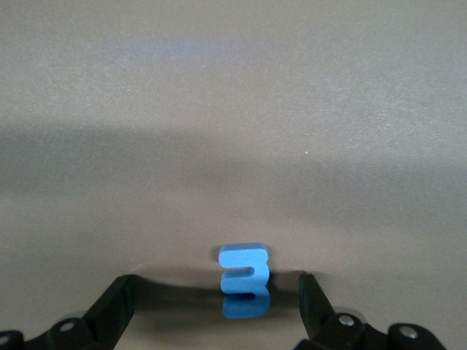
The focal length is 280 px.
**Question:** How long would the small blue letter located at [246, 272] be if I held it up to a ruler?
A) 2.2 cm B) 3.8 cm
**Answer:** B

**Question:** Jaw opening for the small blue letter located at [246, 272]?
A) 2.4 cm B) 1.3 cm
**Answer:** A

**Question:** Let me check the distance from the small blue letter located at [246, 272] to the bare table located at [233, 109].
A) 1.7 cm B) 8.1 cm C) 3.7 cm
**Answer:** B

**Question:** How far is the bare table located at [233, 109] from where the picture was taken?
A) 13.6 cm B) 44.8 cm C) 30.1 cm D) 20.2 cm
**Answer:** A

